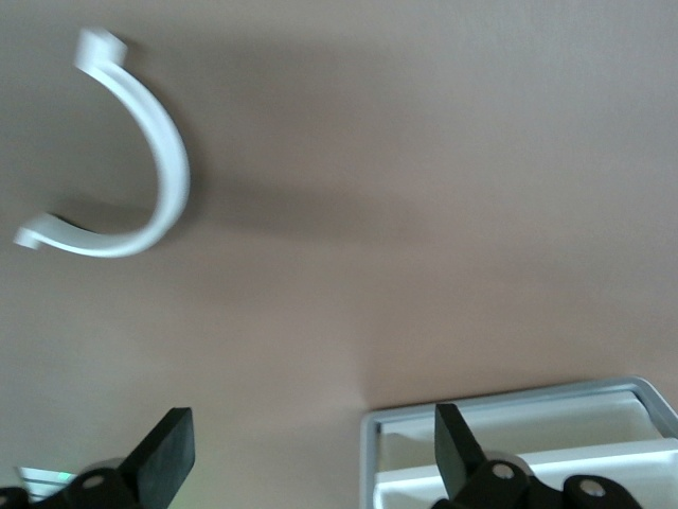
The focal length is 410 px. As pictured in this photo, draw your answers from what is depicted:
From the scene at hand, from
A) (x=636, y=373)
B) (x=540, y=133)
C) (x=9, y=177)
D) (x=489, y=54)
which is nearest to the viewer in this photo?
(x=489, y=54)

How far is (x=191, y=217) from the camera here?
1.145 ft

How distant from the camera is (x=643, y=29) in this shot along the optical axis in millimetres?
260

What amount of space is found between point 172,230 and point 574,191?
0.331 metres

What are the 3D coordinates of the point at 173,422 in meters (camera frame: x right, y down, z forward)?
(-0.056, 0.054, 0.135)

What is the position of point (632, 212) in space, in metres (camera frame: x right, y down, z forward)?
(0.228, -0.036, 0.319)

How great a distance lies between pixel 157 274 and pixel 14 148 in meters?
0.148

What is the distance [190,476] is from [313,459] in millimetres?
176

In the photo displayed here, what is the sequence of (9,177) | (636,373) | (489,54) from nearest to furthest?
(489,54)
(9,177)
(636,373)

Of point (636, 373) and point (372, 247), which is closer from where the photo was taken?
point (372, 247)

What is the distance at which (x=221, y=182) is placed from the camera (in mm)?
332

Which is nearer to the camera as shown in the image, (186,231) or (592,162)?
(592,162)

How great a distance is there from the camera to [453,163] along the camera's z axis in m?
0.311

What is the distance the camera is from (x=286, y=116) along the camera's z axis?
0.302 meters

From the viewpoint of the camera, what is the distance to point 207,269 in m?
0.374

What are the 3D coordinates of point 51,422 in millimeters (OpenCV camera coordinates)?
(-360, 202, 503)

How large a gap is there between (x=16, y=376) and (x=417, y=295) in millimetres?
462

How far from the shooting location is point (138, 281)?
387mm

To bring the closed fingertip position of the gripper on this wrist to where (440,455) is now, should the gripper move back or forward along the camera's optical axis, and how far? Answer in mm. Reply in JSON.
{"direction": "back", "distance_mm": 20}

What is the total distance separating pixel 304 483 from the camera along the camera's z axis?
530 mm

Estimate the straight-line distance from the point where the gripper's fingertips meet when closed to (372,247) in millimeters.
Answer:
203

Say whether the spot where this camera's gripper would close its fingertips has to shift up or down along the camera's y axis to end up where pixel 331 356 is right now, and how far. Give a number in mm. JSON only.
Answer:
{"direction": "down", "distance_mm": 37}

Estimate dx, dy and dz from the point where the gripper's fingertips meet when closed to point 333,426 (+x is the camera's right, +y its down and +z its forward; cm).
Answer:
(0.0, 13.0, 30.6)

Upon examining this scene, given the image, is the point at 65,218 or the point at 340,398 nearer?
the point at 65,218

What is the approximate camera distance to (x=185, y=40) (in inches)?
11.09

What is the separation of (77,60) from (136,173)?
3.38 inches

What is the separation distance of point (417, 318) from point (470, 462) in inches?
10.79
